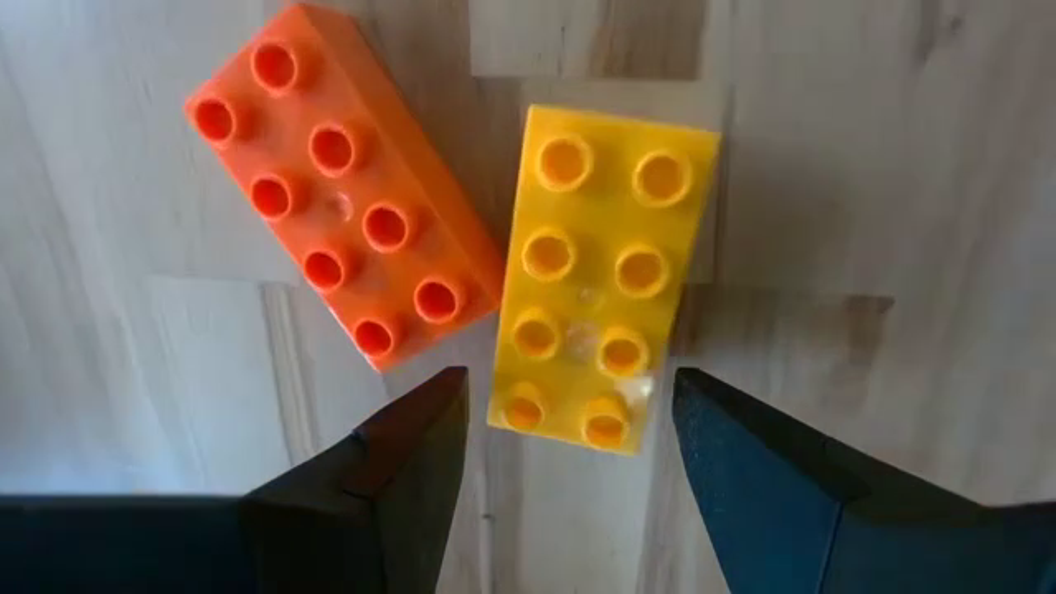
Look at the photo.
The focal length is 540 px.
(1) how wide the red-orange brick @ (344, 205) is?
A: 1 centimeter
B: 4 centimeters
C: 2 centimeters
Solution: B
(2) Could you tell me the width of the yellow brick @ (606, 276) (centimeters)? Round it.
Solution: 3 centimeters
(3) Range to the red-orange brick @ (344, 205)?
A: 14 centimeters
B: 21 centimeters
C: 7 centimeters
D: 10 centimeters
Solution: D
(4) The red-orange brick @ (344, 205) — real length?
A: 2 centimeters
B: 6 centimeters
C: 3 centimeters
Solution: B
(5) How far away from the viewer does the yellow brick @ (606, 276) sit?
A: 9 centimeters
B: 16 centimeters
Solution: A
